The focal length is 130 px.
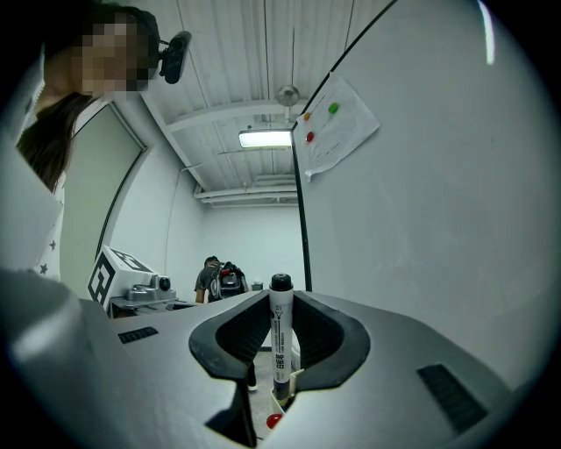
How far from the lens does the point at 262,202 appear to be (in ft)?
7.93

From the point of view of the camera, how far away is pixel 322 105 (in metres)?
0.29

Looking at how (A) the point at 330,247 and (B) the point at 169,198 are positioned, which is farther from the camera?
(B) the point at 169,198

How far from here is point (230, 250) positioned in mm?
2204

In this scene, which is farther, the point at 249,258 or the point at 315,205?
the point at 249,258

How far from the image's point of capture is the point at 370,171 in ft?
0.55

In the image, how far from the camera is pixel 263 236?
2.28 meters

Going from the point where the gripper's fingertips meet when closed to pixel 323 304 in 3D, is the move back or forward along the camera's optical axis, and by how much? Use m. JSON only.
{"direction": "back", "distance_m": 0.033}

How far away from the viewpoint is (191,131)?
4.509ft

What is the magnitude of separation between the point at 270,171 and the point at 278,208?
67.6 cm

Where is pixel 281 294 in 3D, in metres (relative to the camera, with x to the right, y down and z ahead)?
(0.000, 0.051, 0.088)

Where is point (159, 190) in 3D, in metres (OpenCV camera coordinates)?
(-1.596, -0.430, 1.343)

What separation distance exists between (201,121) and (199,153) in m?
0.67

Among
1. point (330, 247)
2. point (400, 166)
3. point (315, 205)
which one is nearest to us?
point (400, 166)

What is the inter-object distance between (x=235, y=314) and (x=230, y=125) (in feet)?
6.45

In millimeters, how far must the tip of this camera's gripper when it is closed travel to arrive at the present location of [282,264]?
2105

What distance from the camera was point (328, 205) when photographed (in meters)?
0.25

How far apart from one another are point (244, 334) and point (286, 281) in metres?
0.04

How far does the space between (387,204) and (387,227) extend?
0.096 feet

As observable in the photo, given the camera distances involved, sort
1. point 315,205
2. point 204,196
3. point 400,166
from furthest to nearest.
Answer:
point 204,196 > point 315,205 > point 400,166

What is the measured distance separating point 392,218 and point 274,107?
150.1 centimetres

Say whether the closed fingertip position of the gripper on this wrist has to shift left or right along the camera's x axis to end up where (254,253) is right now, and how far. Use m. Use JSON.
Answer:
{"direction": "left", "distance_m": 0.444}

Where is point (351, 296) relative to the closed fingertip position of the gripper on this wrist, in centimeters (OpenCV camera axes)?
(11.3, 5.7, 6.4)

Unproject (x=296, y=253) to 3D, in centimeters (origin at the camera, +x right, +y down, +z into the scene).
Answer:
(25.6, 50.6, 216.9)

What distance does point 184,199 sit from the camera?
6.113 feet

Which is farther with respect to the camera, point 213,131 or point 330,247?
point 213,131

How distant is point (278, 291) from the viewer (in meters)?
0.09
